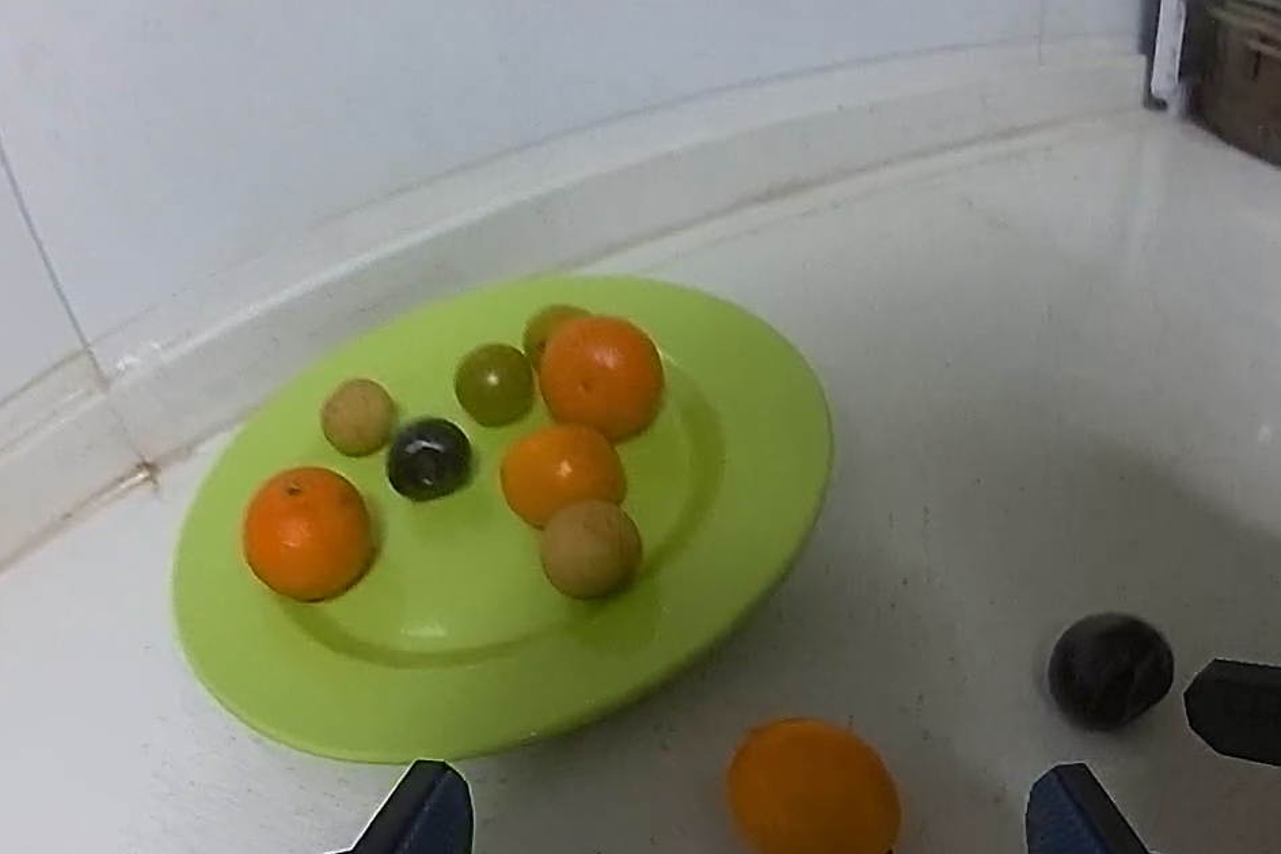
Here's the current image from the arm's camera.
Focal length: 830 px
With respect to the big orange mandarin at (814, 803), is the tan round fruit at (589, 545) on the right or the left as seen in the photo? left
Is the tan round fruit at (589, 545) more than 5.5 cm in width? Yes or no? no
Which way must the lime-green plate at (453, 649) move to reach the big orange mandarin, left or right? right
